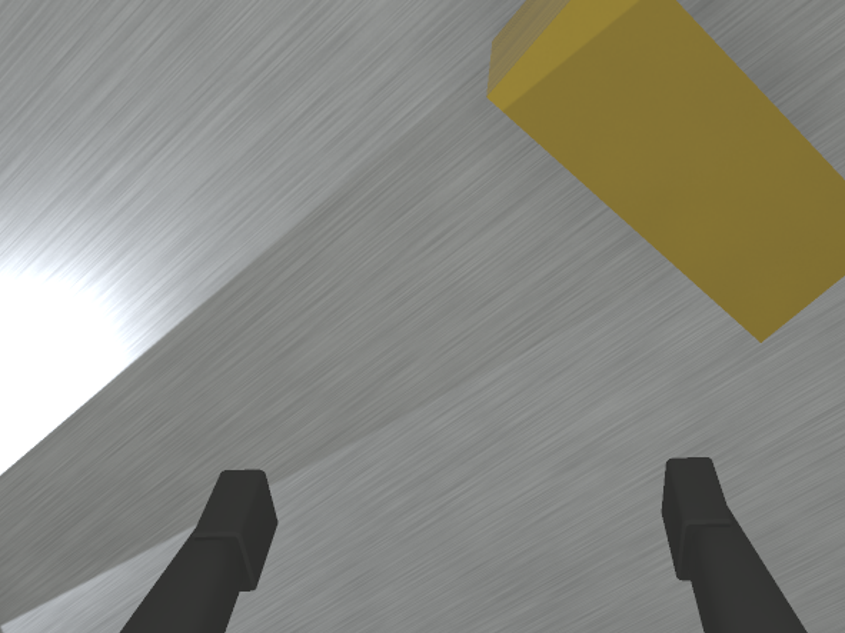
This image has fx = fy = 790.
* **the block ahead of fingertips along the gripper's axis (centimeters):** 9.2
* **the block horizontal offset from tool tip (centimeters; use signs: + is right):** 5.2
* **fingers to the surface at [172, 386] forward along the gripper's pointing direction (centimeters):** 16.3
